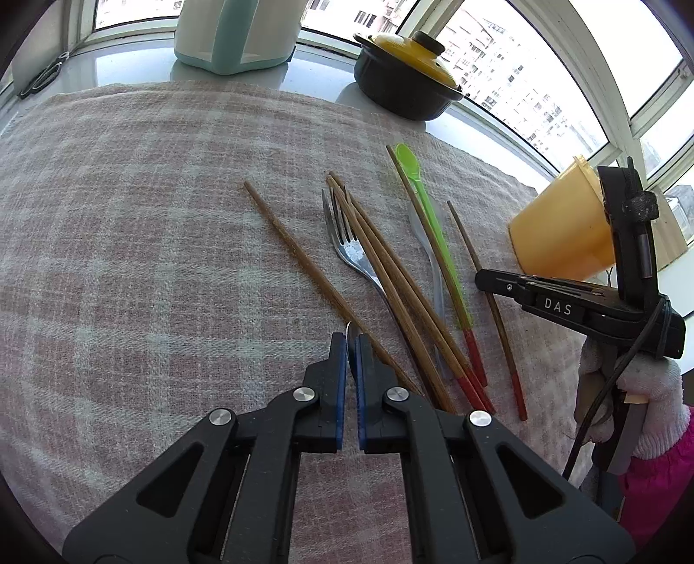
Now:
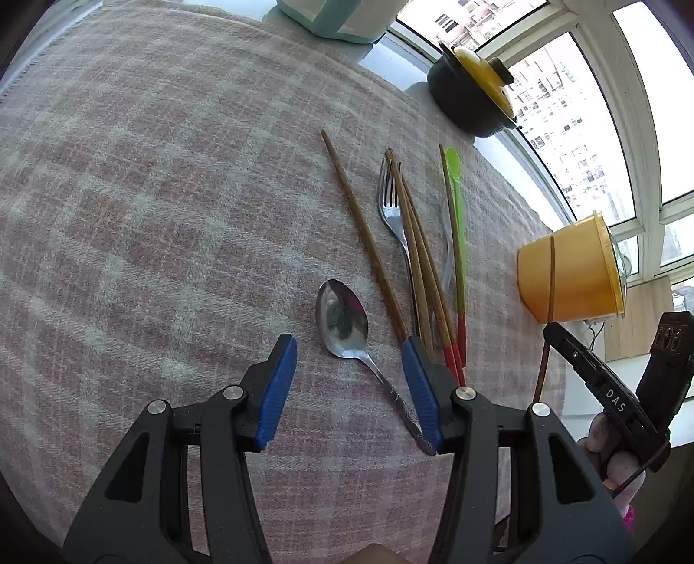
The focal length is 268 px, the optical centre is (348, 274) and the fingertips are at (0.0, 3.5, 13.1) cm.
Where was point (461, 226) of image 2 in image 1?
[437, 228]
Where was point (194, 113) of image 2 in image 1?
[107, 215]
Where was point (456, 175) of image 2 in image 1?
[415, 173]
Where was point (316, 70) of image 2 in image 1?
[227, 114]
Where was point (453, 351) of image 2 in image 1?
[467, 375]
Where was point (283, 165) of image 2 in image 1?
[211, 242]
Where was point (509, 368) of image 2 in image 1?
[536, 358]
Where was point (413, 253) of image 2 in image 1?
[387, 289]
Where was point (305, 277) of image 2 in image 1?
[271, 365]
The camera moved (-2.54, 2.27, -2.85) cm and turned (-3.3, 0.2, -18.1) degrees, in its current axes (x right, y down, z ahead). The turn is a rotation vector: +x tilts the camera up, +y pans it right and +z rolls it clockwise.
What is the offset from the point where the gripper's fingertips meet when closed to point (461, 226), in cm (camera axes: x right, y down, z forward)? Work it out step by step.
In image 1: (437, 228)
Lens distortion: too large to triangulate
Depth by eye ≈ 23.5 cm
Right of the camera ≈ 10.7 cm
Down from the camera ≈ -4.5 cm
Offset = (right, down, depth) - fingertips = (10.7, -4.5, 23.5) - (0.0, 3.5, 13.1) = (10.7, -8.0, 10.4) cm
Would the fingertips close on that exact spot? no
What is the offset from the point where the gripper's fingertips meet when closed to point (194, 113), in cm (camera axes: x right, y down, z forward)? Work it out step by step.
In image 1: (107, 215)
Lens distortion: too large to triangulate
Depth by eye ≈ 13.7 cm
Right of the camera ≈ -10.6 cm
Down from the camera ≈ -11.1 cm
Offset = (right, down, depth) - fingertips = (-10.6, -11.1, 13.7) - (0.0, 3.5, 13.1) = (-10.6, -14.6, 0.6) cm
Would the fingertips close on that exact spot? no
